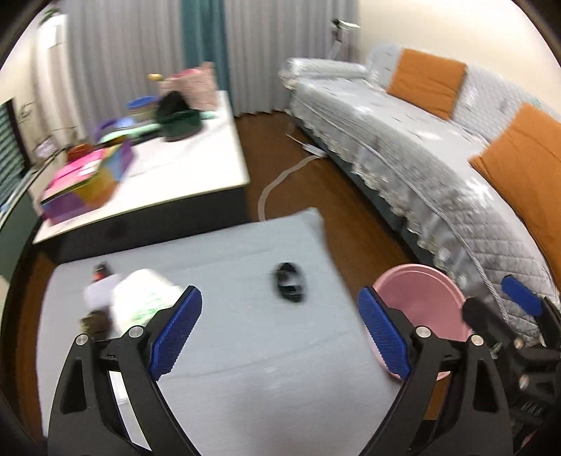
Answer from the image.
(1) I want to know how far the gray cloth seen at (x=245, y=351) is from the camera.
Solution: 0.266 meters
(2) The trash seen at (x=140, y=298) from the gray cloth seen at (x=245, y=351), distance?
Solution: 0.180 meters
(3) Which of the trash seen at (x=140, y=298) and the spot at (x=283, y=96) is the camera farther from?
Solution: The spot at (x=283, y=96)
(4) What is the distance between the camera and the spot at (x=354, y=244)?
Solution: 0.800 meters
